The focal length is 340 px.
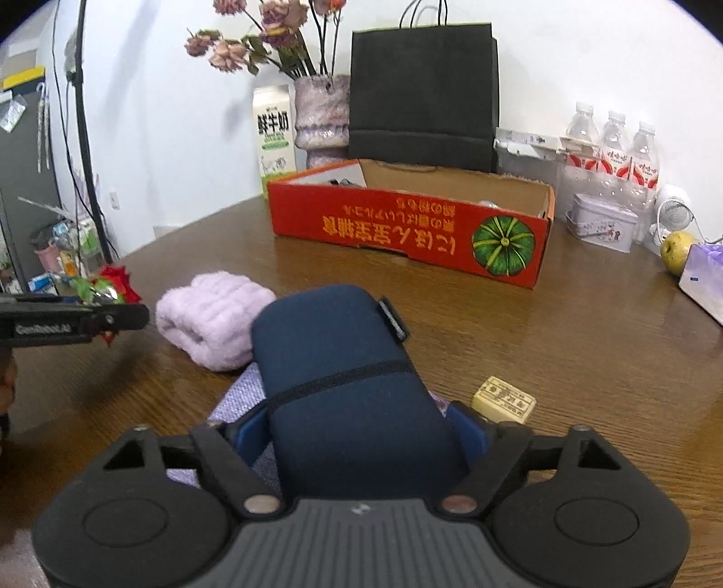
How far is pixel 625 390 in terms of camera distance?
0.566 ft

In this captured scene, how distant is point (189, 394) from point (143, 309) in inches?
2.95

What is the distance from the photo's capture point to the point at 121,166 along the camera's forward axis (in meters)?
1.051

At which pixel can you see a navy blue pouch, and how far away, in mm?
(344, 376), 126 mm

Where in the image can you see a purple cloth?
[235,403]

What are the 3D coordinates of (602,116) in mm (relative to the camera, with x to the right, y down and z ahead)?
(419, -364, 384)

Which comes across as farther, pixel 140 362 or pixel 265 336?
pixel 140 362

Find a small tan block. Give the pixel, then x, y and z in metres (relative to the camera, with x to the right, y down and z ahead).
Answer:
(504, 400), at (0.074, 0.039, 0.162)

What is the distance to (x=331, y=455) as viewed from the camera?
0.345ft

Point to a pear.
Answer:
[676,251]

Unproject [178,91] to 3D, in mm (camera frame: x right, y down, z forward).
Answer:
(-574, -735, 742)

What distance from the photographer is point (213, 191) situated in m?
0.892

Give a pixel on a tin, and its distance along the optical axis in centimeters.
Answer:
[601,222], 38.3 centimeters

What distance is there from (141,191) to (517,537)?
4.886ft

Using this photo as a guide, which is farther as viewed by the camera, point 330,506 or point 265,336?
point 265,336

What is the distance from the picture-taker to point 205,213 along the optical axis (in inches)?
37.64

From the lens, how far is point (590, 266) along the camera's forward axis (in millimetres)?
335

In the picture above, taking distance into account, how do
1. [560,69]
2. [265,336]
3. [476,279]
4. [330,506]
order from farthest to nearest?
[560,69] > [476,279] > [265,336] > [330,506]

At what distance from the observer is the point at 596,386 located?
0.180 m

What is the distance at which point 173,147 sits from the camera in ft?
2.859

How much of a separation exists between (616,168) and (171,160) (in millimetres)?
1219

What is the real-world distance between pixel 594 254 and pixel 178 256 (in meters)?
0.556
